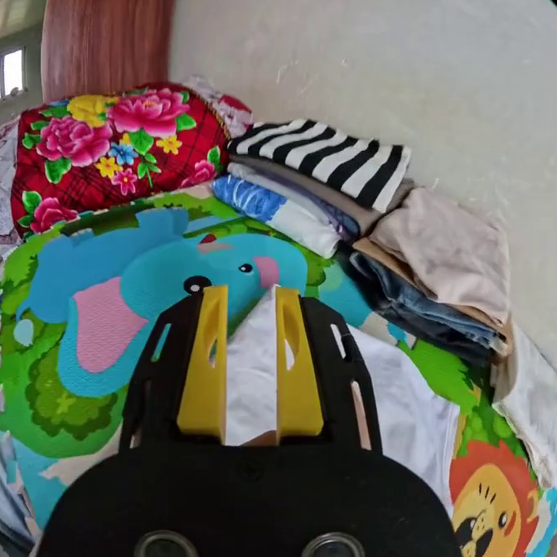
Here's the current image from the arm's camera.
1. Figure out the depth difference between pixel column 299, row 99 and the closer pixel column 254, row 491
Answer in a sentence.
Pixel column 299, row 99 is farther from the camera than pixel column 254, row 491 by 0.862 m.
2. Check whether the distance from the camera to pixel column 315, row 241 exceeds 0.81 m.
No
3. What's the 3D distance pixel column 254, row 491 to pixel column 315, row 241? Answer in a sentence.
In the real scene, pixel column 254, row 491 and pixel column 315, row 241 are separated by 0.628 m, point to point.
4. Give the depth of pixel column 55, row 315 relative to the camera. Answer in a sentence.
Looking through the camera, pixel column 55, row 315 is about 0.349 m away.
